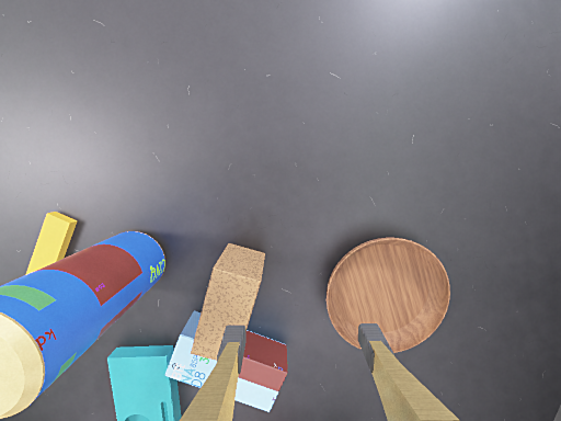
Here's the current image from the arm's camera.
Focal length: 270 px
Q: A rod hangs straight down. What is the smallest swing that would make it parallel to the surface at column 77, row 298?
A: 0°
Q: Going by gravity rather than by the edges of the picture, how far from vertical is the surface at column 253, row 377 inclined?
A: 90°
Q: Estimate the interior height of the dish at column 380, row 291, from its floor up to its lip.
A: 1.5 cm
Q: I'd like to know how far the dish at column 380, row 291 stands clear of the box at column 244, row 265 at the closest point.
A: 5.8 cm
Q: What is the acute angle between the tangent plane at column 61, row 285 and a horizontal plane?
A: 90°
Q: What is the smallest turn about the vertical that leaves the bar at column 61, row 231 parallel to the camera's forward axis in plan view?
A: 28°
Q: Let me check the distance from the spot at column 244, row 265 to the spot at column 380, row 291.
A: 12.9 cm
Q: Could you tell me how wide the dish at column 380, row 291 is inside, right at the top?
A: 10.3 cm
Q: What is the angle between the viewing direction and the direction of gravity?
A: 10°
